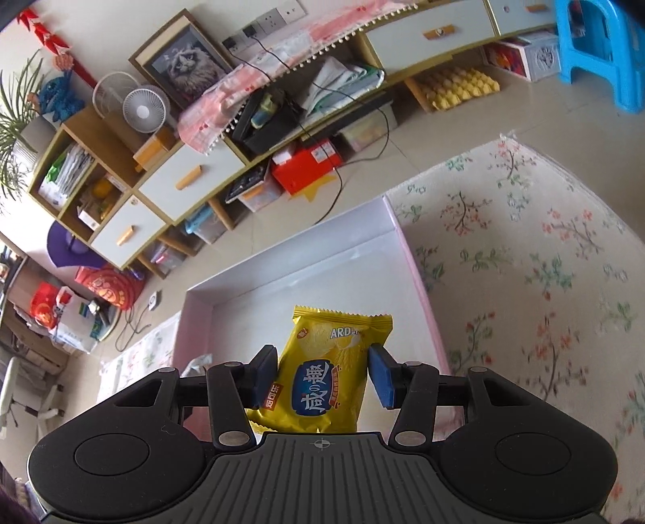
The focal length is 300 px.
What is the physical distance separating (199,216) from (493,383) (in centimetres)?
118.9

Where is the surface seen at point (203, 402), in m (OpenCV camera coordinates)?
(-0.039, 0.040, 0.086)

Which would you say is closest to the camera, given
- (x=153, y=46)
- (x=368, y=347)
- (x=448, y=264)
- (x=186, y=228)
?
(x=368, y=347)

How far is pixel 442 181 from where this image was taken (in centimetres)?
29.0

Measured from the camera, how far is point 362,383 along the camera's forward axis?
0.120 m

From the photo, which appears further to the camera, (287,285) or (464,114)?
(464,114)

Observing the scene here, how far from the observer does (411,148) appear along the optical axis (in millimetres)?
866

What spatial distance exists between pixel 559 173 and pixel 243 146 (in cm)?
90.6

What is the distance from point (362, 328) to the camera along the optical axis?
5.10 inches

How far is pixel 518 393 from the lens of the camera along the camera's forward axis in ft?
0.220

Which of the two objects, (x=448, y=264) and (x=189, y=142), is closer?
(x=448, y=264)

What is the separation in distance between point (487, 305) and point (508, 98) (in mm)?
1021

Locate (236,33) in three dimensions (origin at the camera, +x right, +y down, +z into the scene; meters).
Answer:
(-0.311, -0.871, 0.774)

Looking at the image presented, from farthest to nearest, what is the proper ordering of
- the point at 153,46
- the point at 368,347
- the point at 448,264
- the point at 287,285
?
the point at 153,46 → the point at 287,285 → the point at 448,264 → the point at 368,347

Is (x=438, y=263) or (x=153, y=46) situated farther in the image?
(x=153, y=46)

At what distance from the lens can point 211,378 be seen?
0.084m

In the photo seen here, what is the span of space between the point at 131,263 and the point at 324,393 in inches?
55.66

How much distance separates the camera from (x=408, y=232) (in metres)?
0.277

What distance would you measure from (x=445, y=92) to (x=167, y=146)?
1001mm

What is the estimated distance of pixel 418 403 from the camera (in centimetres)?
7.1

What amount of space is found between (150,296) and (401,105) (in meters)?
1.333

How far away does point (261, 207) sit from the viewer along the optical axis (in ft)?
3.639

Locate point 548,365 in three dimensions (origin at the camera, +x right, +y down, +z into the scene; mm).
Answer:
(151, 59, 154)
